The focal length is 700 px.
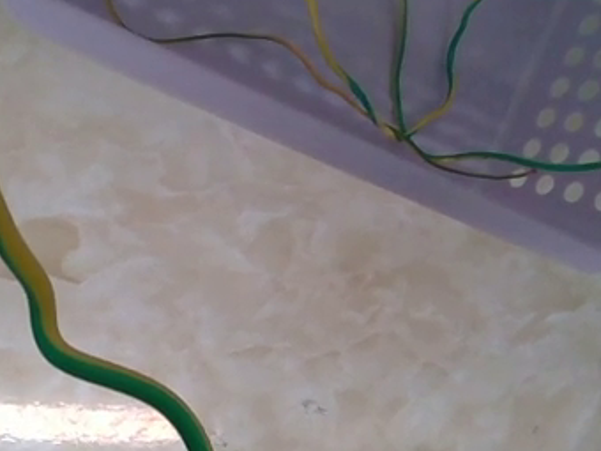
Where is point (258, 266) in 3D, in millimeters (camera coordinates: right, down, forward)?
(-19, 18, 313)

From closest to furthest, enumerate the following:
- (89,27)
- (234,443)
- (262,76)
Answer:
(89,27)
(262,76)
(234,443)

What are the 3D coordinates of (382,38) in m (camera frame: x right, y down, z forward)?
(0.034, -0.081, 0.311)

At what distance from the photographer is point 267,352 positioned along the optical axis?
32.7 centimetres

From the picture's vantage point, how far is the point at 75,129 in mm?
262

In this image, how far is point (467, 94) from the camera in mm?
338

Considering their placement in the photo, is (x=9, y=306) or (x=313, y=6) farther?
(x=313, y=6)

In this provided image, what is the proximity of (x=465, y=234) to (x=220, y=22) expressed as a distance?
16.5cm

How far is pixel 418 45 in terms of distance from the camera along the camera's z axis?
0.320 m

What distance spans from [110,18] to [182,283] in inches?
4.47

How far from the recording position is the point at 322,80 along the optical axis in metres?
0.301

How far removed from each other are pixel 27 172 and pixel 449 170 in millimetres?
191

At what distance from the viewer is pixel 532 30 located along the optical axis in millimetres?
344

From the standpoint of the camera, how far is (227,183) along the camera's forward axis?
0.973 ft

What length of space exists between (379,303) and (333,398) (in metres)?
0.053

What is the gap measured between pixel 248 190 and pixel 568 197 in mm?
132

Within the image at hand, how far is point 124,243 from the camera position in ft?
0.925

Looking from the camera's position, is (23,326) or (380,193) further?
(380,193)

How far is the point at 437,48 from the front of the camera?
324mm

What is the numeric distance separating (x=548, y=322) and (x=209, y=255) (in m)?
0.207

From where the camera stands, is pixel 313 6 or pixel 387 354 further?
pixel 387 354

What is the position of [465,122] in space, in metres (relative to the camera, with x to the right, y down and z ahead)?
(0.076, -0.048, 0.341)

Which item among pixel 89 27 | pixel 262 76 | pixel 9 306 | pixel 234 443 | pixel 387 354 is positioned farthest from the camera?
pixel 387 354
